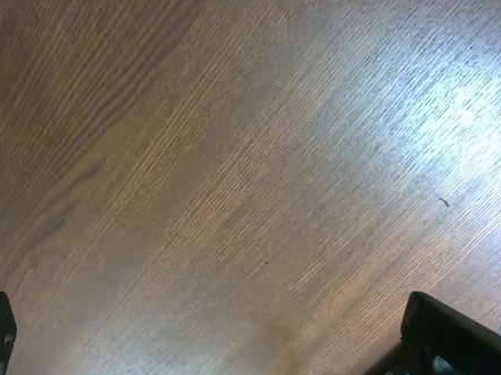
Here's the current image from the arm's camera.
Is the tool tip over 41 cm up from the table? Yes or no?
No.

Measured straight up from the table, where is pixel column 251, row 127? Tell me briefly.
Its height is 0.0 cm.

